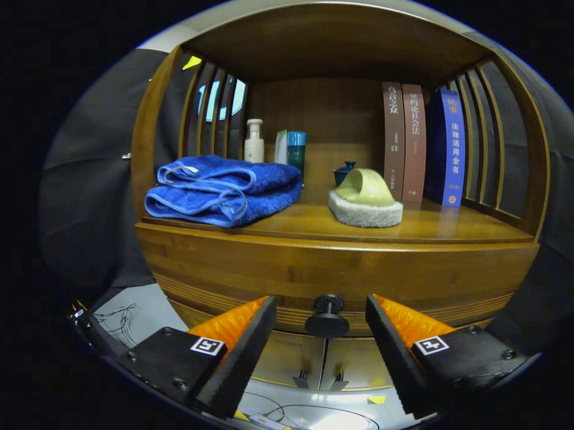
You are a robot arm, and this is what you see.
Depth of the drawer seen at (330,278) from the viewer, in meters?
Its depth is about 0.156 meters.
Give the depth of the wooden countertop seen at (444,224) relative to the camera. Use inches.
Its depth is about 6.6 inches.
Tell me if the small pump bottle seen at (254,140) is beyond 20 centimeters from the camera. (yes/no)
yes
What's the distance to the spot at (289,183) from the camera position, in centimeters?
Looks like 28.1 centimeters.
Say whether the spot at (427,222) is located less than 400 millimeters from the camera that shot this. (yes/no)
yes
